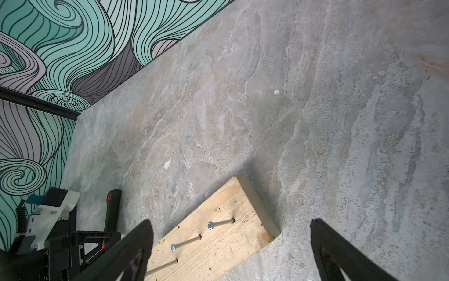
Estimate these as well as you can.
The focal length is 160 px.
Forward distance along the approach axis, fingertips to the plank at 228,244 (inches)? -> 2.0
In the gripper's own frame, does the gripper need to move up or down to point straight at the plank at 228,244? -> down
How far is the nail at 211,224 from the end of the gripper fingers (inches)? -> 2.5
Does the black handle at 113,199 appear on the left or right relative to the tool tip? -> left
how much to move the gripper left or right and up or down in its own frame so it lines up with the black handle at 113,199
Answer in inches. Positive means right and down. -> -10.3, 7.2
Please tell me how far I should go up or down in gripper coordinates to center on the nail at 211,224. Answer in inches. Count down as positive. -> 1.9
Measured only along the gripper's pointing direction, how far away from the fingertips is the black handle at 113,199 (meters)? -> 0.195
